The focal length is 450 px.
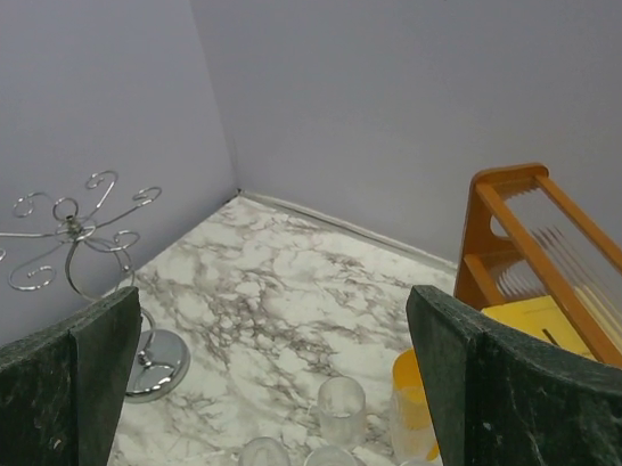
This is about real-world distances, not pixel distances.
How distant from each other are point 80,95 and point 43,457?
88.6cm

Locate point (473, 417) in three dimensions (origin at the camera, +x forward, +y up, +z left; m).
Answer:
(0.099, -0.041, -0.036)

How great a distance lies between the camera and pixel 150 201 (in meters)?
1.03

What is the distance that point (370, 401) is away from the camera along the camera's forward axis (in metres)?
0.71

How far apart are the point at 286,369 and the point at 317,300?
0.17m

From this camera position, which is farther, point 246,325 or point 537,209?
point 246,325

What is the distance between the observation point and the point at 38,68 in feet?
2.46

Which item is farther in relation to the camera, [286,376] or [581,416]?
[286,376]

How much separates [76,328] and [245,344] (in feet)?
2.43

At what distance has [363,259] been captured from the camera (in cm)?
97.1

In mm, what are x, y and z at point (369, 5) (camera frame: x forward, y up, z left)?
(744, 376, -97)

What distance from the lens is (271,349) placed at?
2.643 feet

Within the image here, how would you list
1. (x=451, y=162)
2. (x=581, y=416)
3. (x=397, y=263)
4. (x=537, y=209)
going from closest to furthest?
(x=581, y=416), (x=537, y=209), (x=451, y=162), (x=397, y=263)

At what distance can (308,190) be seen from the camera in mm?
1102

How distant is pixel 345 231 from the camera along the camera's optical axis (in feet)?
3.44

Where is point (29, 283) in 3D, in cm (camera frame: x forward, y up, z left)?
(85.3, -9.9, 55.4)

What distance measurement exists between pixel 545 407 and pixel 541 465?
1.0 centimetres

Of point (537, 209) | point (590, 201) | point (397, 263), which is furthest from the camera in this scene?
point (397, 263)

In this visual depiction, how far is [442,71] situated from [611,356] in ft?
1.64

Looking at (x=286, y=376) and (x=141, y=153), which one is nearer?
(x=286, y=376)

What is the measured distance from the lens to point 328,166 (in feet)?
3.33

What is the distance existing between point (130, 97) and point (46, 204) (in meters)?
0.27

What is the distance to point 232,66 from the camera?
100.8 centimetres
